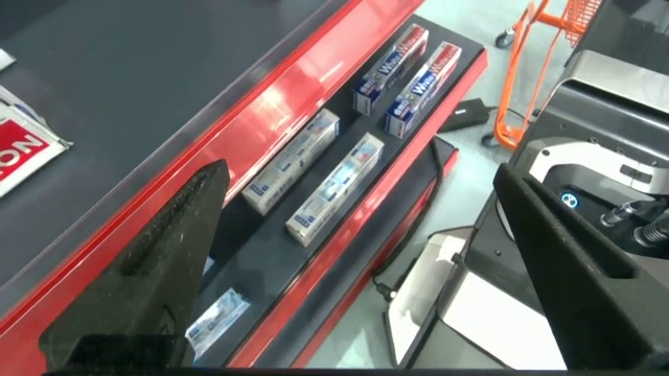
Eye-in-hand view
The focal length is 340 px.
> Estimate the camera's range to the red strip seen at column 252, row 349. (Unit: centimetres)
55.6 cm
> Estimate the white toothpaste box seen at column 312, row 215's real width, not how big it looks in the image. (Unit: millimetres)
50 mm
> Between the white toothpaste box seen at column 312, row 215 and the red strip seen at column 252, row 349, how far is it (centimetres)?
23.9 cm
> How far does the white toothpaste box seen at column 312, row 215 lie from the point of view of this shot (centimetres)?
57.6 cm
